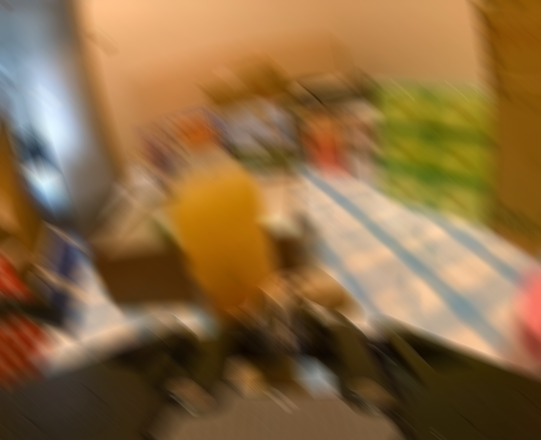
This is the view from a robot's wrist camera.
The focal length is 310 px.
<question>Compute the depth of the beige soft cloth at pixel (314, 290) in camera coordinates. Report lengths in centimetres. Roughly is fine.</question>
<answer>Around 16cm.</answer>
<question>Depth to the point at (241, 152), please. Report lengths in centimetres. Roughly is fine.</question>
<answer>Around 109cm.</answer>
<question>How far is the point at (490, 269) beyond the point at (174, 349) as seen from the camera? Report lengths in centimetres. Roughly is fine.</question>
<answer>Around 29cm.</answer>
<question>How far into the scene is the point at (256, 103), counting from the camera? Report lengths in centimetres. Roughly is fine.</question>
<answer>Around 155cm.</answer>
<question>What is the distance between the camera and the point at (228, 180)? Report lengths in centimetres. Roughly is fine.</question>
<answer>Around 26cm.</answer>
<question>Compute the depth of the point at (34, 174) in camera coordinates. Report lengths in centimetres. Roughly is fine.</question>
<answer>Around 261cm.</answer>
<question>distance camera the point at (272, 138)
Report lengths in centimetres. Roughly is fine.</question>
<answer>Around 99cm.</answer>
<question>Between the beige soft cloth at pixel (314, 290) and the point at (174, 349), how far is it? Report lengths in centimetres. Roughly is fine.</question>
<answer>Around 9cm.</answer>
